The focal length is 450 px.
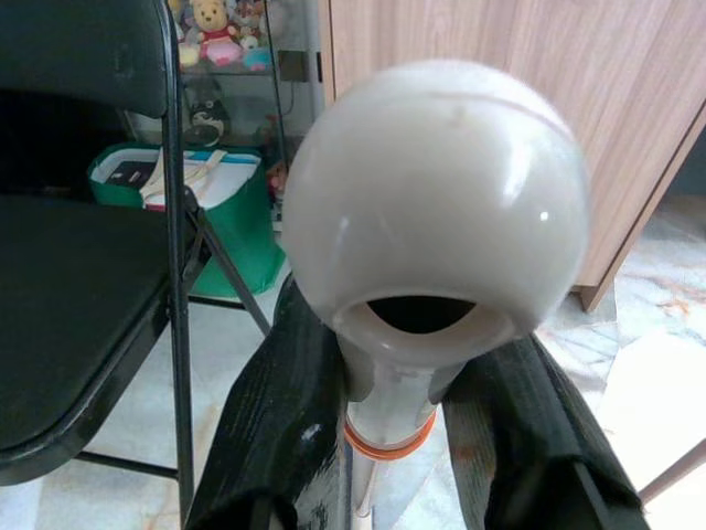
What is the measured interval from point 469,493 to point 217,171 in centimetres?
96.7

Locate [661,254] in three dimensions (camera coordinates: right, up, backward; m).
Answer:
(0.756, 0.031, -1.109)

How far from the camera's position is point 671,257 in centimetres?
110.2

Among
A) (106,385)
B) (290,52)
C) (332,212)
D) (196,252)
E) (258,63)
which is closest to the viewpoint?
(332,212)

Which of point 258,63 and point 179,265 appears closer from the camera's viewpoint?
point 179,265

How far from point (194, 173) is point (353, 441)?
93.7cm

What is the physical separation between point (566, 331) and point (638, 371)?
0.148m

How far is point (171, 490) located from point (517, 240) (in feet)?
2.778

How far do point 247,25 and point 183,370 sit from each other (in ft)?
2.472

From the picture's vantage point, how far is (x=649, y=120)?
67.1 centimetres

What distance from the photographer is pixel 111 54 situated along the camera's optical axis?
0.451m

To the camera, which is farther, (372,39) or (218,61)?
(218,61)

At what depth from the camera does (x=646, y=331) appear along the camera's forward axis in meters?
0.957

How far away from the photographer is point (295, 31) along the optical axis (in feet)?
3.548

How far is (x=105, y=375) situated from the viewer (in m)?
0.450

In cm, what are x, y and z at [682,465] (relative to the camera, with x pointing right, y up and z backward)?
(38.6, -23.5, -53.2)

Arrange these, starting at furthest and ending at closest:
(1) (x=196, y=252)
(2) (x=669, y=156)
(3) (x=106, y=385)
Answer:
(2) (x=669, y=156)
(1) (x=196, y=252)
(3) (x=106, y=385)

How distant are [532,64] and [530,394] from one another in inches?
26.52

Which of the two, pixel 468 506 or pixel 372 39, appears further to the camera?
pixel 372 39

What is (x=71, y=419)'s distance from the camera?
1.366ft

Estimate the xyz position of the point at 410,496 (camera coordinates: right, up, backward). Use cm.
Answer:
(8.8, -37.4, -73.2)

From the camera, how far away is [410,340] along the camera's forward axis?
0.062m

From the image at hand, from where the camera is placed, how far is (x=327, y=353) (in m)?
0.067
